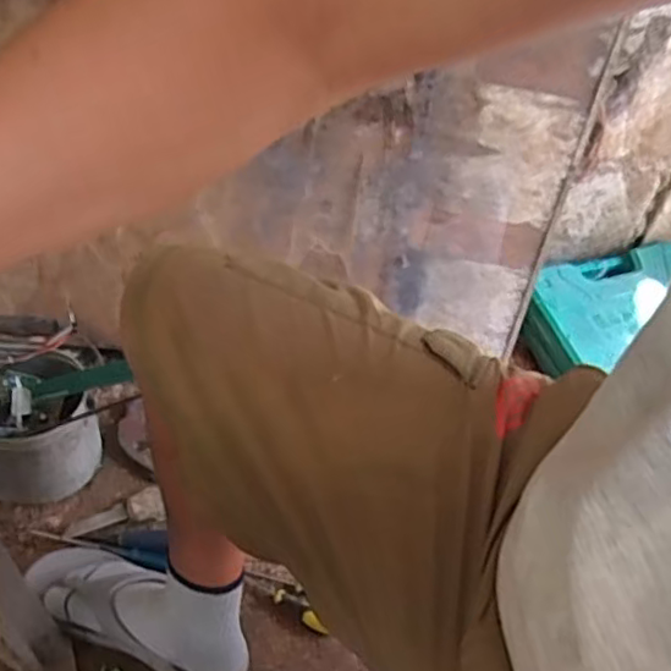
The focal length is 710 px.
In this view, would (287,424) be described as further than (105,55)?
Yes

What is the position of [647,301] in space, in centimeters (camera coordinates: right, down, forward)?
(49.1, -4.6, 126.4)

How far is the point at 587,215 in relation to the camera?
4.275 ft

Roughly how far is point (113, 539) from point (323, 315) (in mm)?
539

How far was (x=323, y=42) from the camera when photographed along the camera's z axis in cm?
26.4

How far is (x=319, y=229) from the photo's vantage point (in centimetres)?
106.9

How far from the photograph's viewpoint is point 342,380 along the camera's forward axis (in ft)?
1.518

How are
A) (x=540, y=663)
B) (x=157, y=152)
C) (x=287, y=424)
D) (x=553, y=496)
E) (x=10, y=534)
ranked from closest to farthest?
(x=157, y=152), (x=540, y=663), (x=553, y=496), (x=287, y=424), (x=10, y=534)

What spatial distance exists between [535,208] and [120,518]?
707mm

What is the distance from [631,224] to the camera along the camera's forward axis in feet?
4.417

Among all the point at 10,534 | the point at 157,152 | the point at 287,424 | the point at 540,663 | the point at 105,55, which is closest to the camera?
the point at 105,55

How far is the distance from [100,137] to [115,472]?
76.3cm

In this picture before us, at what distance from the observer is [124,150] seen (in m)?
0.250

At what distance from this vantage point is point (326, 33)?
262mm

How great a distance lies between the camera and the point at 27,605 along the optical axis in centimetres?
65.3

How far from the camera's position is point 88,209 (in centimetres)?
26.4

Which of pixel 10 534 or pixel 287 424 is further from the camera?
pixel 10 534

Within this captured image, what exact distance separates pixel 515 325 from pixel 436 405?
691 millimetres

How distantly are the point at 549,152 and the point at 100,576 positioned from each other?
0.796 metres

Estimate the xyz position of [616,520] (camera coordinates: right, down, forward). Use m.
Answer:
(0.095, 0.066, 0.261)

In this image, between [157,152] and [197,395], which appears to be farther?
[197,395]

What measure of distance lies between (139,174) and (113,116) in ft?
0.081

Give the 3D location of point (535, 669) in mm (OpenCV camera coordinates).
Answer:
(82, 141, 303)
